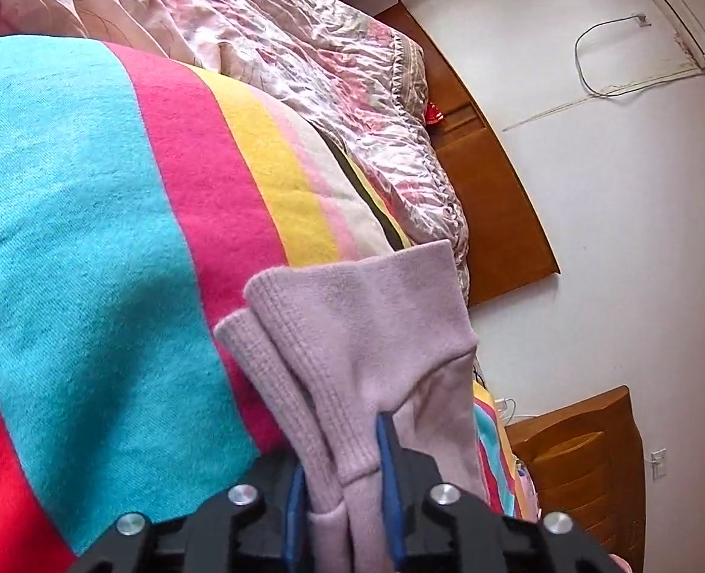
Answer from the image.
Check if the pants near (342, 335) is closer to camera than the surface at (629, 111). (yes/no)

yes

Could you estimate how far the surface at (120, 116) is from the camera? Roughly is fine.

4 inches

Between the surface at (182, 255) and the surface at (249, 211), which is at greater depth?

the surface at (249, 211)

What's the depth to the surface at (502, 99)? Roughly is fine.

57 inches

